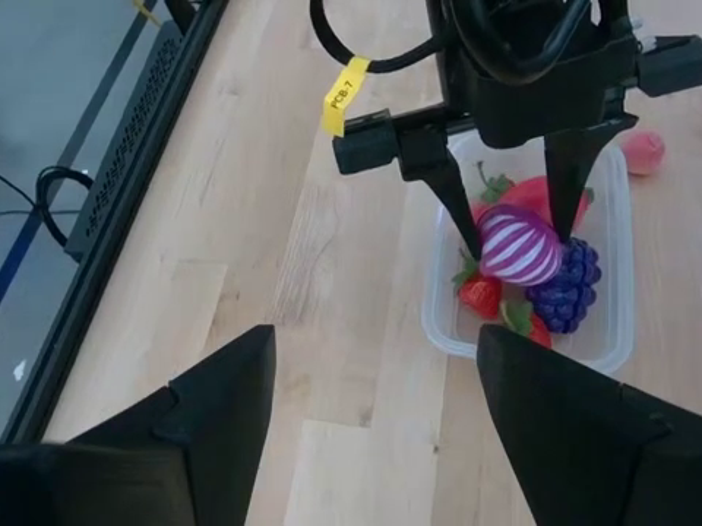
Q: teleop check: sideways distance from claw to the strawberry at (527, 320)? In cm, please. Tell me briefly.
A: Looks like 11.4cm right.
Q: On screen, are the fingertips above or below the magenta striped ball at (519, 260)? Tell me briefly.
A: The fingertips appear below the magenta striped ball at (519, 260) in the shot.
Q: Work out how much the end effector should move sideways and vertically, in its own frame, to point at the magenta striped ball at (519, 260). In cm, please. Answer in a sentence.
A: Move the gripper 9.4cm right and 3.3cm down.
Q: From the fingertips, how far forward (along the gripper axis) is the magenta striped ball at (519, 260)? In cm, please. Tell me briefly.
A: Roughly 15.9cm.
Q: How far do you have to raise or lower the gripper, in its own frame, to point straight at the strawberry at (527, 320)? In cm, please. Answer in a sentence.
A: The gripper should go 8.3cm down.
